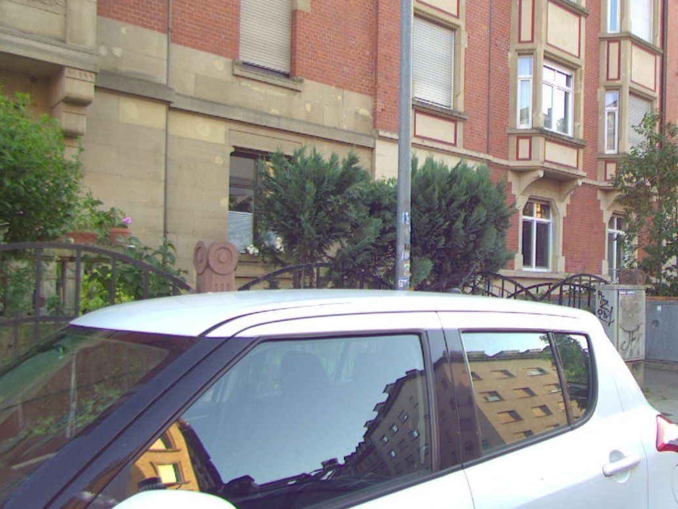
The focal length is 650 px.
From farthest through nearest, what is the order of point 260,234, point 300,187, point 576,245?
point 576,245, point 260,234, point 300,187

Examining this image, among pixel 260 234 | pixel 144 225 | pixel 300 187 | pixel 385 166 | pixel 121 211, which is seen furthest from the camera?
pixel 385 166

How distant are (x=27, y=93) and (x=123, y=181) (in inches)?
254

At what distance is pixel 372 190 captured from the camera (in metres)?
6.33

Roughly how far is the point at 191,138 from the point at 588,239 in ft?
40.7

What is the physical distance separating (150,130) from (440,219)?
20.0ft

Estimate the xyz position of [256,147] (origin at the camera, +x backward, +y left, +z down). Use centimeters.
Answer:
(-1230, 151, -191)

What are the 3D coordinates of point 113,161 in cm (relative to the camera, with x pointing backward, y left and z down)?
(-1046, 347, -138)

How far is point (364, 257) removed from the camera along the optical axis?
6314mm

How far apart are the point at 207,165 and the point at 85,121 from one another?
7.96ft

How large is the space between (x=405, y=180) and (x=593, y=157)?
14736 millimetres

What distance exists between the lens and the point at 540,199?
1767 cm

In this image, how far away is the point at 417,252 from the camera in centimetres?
656

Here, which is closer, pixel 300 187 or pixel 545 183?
pixel 300 187

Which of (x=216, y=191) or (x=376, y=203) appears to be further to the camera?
(x=216, y=191)

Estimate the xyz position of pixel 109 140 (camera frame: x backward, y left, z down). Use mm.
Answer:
(-10420, 3507, -1674)

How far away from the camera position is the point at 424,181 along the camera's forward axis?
22.0 feet

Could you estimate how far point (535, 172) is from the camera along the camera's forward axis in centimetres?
1659

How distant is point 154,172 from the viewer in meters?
10.8

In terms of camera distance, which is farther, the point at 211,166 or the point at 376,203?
the point at 211,166

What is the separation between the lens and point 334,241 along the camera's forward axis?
630cm

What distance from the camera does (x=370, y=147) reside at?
547 inches

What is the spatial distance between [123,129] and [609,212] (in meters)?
14.7
